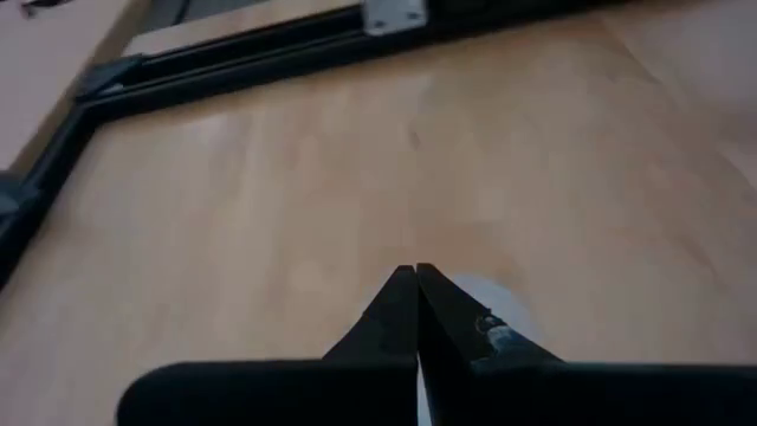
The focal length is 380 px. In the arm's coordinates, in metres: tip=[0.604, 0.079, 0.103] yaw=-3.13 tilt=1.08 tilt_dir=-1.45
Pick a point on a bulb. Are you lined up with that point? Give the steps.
Bulb: pixel (496, 297)
Going straight down, the gripper lands at: (443, 382)
Offset right in the image ≈ 0.029 m
Offset up in the image ≈ 0.038 m
Image right, in the arm's axes = (cos(yaw), sin(yaw)) = (cos(-3.13), sin(-3.13)) = (-1.000, -0.012)
Image up, in the arm's axes = (-sin(yaw), cos(yaw)) = (0.012, -1.000)
Move = offset right * image right + offset up * image up = 0.029 * (-1.000, -0.012) + 0.038 * (0.012, -1.000) = (-0.029, -0.038) m
Goal = tip + move = (0.604, 0.079) + (-0.029, -0.038) = (0.575, 0.041) m
Distance to move = sqrt((-0.029)^2 + (-0.038)^2) = 0.048 m
Lined up (within 0.02 m)? 0.048 >= 0.02, so no
